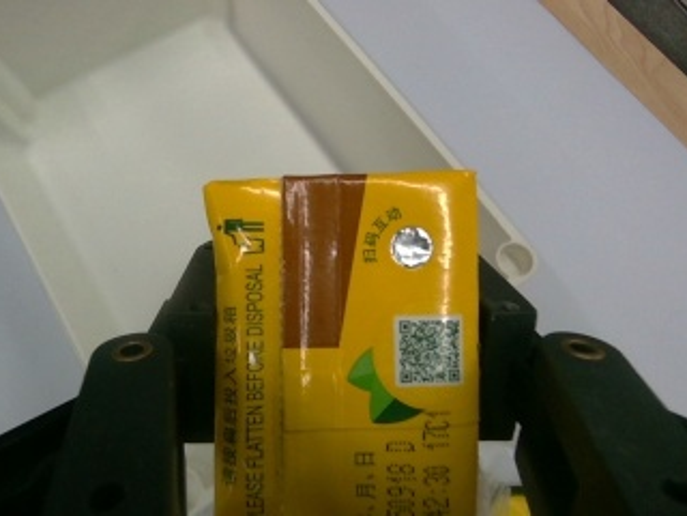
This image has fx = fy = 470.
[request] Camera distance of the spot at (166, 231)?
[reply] 28.7 cm
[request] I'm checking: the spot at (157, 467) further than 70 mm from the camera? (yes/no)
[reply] no
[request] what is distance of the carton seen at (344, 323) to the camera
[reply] 7.5 cm
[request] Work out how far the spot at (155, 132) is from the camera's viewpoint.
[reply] 30.8 cm
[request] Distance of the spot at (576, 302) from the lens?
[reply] 29.9 cm
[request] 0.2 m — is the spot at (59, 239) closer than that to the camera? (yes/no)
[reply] no
